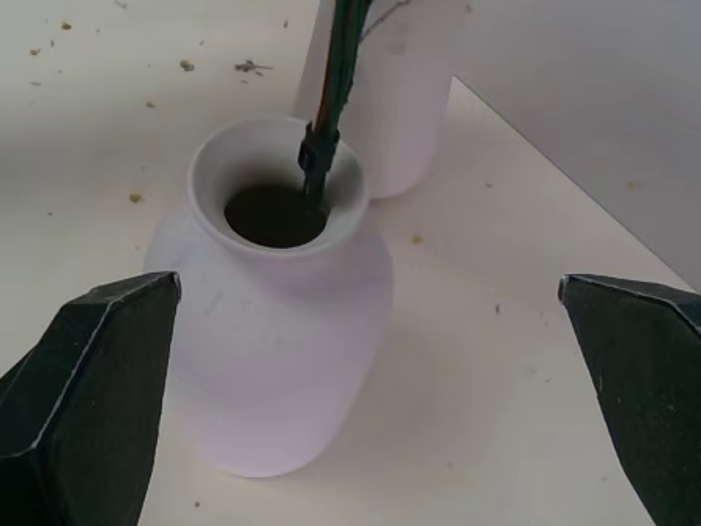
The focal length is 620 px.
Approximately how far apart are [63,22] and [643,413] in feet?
1.296

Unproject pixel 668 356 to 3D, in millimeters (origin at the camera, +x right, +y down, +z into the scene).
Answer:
(39, 12, 79)

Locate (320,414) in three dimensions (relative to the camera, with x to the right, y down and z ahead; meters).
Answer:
(-0.010, 0.049, 0.204)

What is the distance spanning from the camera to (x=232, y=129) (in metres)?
0.163

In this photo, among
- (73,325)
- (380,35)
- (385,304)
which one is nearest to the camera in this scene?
(73,325)

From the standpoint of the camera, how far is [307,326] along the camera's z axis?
0.163 meters

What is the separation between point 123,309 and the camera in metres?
0.079

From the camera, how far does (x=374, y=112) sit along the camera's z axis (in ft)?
0.921

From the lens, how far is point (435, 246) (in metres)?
0.324

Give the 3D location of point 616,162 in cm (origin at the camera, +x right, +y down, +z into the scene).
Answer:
(16.2, -6.1, 38.2)

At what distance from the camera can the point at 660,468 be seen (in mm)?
82

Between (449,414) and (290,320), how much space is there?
0.135 m

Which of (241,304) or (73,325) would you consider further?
(241,304)

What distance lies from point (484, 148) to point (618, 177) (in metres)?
0.082

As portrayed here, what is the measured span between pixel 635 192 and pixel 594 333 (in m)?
0.308

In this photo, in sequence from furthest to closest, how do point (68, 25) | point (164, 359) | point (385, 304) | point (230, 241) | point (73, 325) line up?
point (68, 25) → point (385, 304) → point (230, 241) → point (164, 359) → point (73, 325)

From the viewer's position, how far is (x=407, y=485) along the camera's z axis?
253mm

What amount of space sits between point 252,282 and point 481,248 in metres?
0.196

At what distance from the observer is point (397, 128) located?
0.290 m

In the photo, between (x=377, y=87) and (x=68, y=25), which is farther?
(x=68, y=25)

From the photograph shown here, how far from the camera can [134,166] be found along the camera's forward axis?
319 mm

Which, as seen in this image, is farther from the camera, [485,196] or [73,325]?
[485,196]
